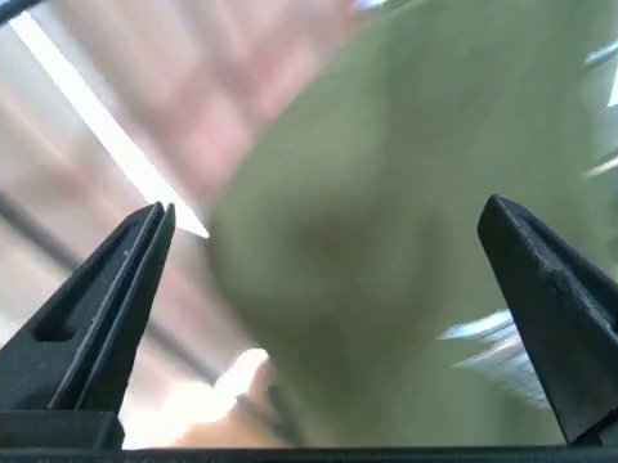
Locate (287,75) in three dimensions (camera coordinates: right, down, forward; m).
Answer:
(-0.040, -0.290, 0.767)

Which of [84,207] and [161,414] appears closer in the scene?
[84,207]

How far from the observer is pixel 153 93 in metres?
0.680

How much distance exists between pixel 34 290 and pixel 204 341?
0.421 meters

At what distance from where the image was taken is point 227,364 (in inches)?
46.14

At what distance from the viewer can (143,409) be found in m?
1.114

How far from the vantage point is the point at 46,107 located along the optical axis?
0.625m

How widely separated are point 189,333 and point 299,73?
66.9 centimetres

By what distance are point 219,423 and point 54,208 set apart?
75.6 centimetres

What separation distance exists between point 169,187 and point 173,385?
0.623 m

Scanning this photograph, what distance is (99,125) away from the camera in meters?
0.662

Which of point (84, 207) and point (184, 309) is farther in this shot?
point (184, 309)

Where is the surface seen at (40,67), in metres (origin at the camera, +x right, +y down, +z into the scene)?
(-0.391, -0.239, 0.588)

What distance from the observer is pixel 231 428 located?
113.9 centimetres

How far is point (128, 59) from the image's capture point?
63.4cm

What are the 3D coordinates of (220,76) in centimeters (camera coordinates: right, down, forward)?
(-15.1, -26.6, 70.7)

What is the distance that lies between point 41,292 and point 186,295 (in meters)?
0.290

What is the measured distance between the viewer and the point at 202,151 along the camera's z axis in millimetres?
779

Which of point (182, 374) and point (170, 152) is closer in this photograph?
point (170, 152)

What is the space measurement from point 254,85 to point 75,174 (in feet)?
1.160

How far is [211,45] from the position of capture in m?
0.676
